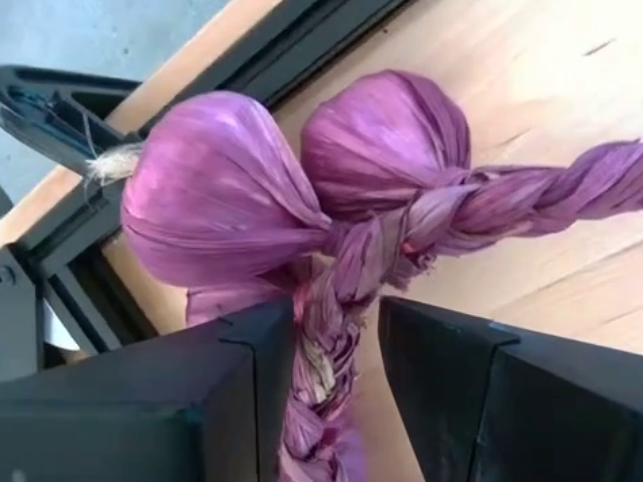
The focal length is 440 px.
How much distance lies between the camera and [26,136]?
0.119 meters

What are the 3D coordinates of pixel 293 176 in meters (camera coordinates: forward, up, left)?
(0.101, 0.015, 0.007)

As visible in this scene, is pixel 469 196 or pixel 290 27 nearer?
pixel 469 196

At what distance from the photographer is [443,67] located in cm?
12.4

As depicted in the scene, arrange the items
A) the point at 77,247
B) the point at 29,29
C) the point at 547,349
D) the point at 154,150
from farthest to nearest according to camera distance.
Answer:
the point at 29,29, the point at 77,247, the point at 154,150, the point at 547,349

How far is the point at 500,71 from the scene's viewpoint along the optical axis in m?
0.121

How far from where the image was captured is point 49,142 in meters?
0.119

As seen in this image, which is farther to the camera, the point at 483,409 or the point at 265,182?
the point at 265,182

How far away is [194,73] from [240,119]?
0.050 m

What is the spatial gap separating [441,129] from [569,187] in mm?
30

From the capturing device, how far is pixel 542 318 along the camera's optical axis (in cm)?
13.4

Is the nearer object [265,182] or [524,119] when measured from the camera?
[265,182]

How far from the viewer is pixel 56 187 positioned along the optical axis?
6.17 inches

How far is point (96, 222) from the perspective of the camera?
145mm

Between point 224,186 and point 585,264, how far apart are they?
103mm

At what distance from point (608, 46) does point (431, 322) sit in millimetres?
91

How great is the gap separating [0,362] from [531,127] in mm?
204

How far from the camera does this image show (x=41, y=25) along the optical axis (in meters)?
1.022

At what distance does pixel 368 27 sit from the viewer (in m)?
0.122

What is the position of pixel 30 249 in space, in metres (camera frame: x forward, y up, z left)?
(0.151, -0.003, 0.105)

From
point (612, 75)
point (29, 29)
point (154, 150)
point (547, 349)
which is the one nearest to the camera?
point (547, 349)

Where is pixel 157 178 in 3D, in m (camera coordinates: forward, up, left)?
(0.092, 0.014, 0.035)
